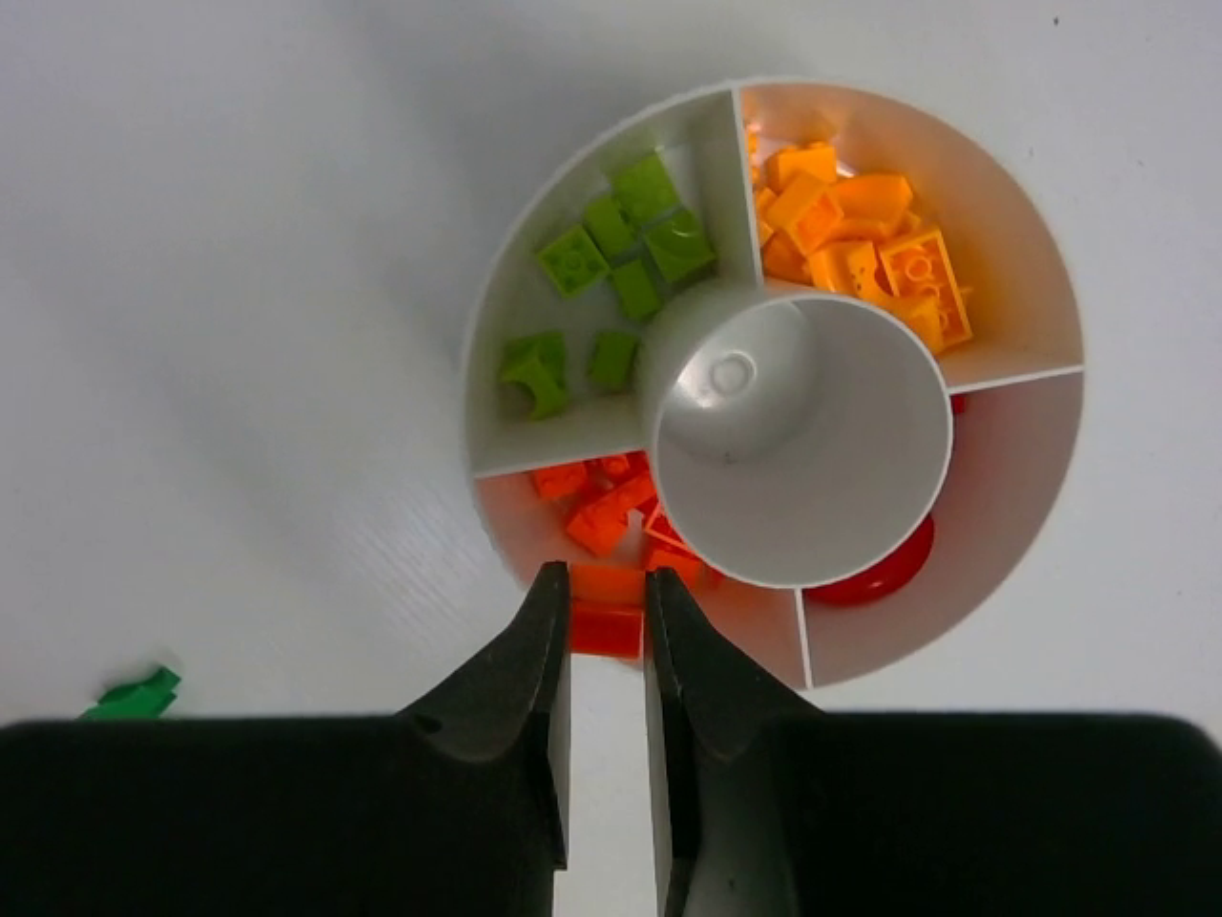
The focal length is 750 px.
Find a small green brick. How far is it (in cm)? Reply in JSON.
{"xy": [631, 277], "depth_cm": 22.3}
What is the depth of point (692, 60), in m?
0.236
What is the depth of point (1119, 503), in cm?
28.2
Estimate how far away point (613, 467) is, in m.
0.232
